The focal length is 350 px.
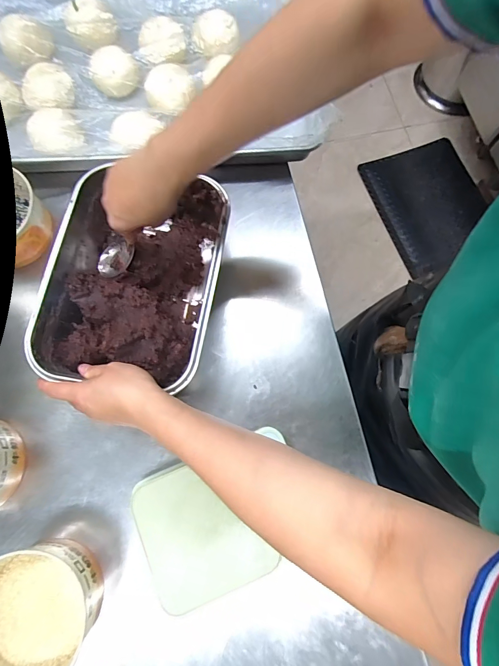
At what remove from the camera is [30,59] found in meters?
0.57

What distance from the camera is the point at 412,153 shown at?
159.0 centimetres

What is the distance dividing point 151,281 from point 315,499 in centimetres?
35.5

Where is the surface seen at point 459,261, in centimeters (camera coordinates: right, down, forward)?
(17.6, -6.0, 29.6)

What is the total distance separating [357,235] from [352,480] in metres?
1.40

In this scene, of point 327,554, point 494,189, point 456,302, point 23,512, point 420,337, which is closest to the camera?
point 327,554

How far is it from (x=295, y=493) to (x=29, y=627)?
35.5 centimetres

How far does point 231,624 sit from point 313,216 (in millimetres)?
1456

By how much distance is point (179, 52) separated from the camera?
57.0 cm

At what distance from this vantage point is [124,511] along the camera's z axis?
435 mm

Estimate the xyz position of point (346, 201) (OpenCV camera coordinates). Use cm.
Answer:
(43.4, -58.8, 156.9)

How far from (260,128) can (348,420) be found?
35.1 cm

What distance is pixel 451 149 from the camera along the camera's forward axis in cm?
160.6

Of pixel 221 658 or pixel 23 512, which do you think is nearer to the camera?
pixel 221 658

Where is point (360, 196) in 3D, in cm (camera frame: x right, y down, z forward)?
(49.3, -61.0, 157.0)

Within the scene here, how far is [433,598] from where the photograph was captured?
188 mm

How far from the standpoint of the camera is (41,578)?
385mm

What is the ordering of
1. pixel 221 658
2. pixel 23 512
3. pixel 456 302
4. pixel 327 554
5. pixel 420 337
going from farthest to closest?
pixel 23 512
pixel 221 658
pixel 420 337
pixel 456 302
pixel 327 554

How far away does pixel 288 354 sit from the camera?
480mm

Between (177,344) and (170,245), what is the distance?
16.4 centimetres

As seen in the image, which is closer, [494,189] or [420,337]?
[420,337]

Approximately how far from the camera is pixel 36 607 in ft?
1.24

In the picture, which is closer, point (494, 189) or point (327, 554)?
point (327, 554)
